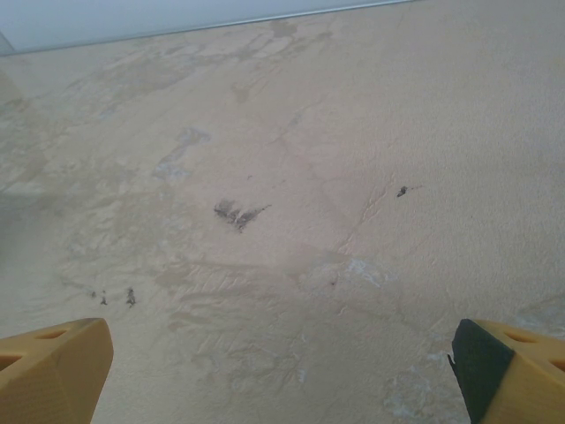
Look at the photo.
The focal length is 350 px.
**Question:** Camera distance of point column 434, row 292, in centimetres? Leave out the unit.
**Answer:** 15.9

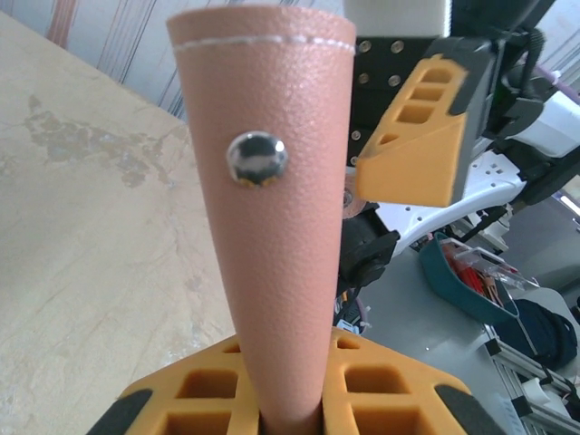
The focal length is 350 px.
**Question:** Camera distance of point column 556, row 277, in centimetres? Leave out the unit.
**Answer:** 279.9

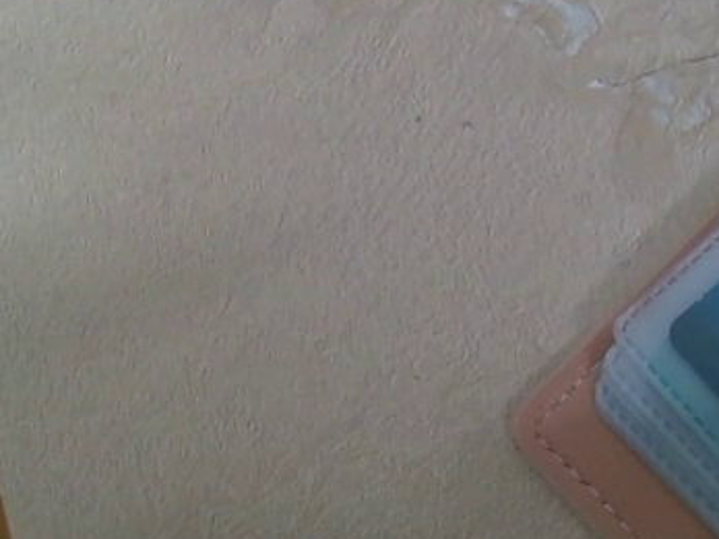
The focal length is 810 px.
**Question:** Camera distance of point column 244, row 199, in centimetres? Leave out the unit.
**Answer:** 12.9

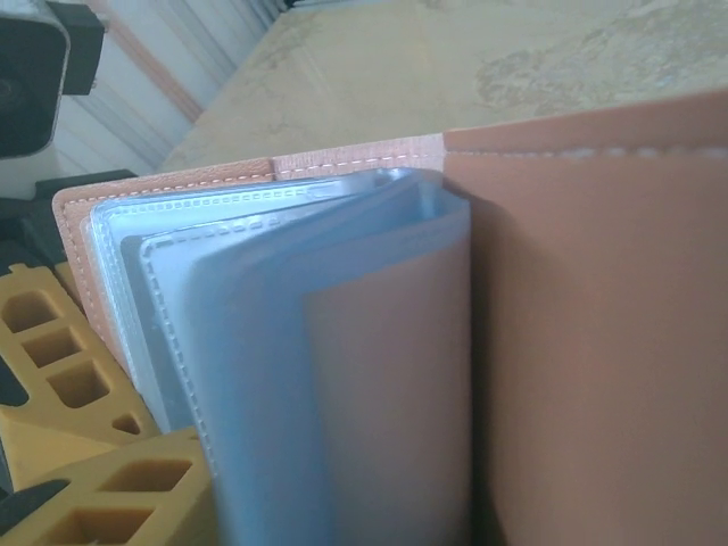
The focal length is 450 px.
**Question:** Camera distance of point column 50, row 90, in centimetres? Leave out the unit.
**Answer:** 10.8

